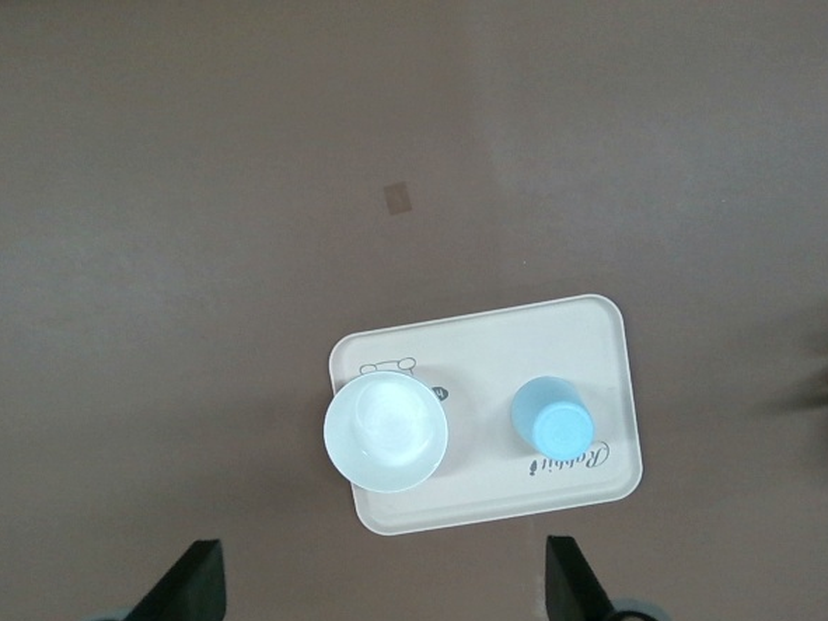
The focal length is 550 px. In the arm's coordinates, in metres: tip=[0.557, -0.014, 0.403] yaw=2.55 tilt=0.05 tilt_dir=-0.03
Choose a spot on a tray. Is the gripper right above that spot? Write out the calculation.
Tray: at (475, 358)
Going straight down, the gripper lands at: (429, 356)
Offset right in the picture ≈ 0.048 m
Offset up in the picture ≈ -0.003 m
Picture right, in the arm's axes = (cos(yaw), sin(yaw)) = (cos(2.55), sin(2.55)) = (-0.830, 0.558)
Picture up, in the arm's axes = (-sin(yaw), cos(yaw)) = (-0.558, -0.830)
Move = offset right · picture right + offset up · picture up = 0.048 · (-0.830, 0.558) + (-0.003) · (-0.558, -0.830) = (-0.038, 0.029) m
Goal = tip + move = (0.557, -0.014) + (-0.038, 0.029) = (0.519, 0.015) m
Distance to move = √((-0.038)² + 0.029²) = 0.048 m
Lined up (within 0.02 m)? 0.048 ≥ 0.02, so no
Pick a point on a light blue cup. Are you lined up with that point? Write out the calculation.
Light blue cup: at (549, 414)
Going straight down, the gripper lands at: (429, 356)
Offset right in the picture ≈ 0.109 m
Offset up in the picture ≈ -0.041 m
Picture right, in the arm's axes = (cos(yaw), sin(yaw)) = (cos(2.55), sin(2.55)) = (-0.830, 0.558)
Picture up, in the arm's axes = (-sin(yaw), cos(yaw)) = (-0.558, -0.830)
Move = offset right · picture right + offset up · picture up = 0.109 · (-0.830, 0.558) + (-0.041) · (-0.558, -0.830) = (-0.068, 0.095) m
Goal = tip + move = (0.557, -0.014) + (-0.068, 0.095) = (0.489, 0.081) m
Distance to move = √((-0.068)² + 0.095²) = 0.117 m
Lined up (within 0.02 m)? 0.117 ≥ 0.02, so no
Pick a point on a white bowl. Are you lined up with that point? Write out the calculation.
White bowl: at (384, 421)
Going straight down, the gripper lands at: (429, 356)
Offset right in the picture ≈ -0.048 m
Offset up in the picture ≈ -0.065 m
Picture right, in the arm's axes = (cos(yaw), sin(yaw)) = (cos(2.55), sin(2.55)) = (-0.830, 0.558)
Picture up, in the arm's axes = (-sin(yaw), cos(yaw)) = (-0.558, -0.830)
Move = offset right · picture right + offset up · picture up = -0.048 · (-0.830, 0.558) + (-0.065) · (-0.558, -0.830) = (0.076, 0.027) m
Goal = tip + move = (0.557, -0.014) + (0.076, 0.027) = (0.633, 0.013) m
Distance to move = √(0.076² + 0.027²) = 0.081 m
Lined up (within 0.02 m)? 0.081 ≥ 0.02, so no
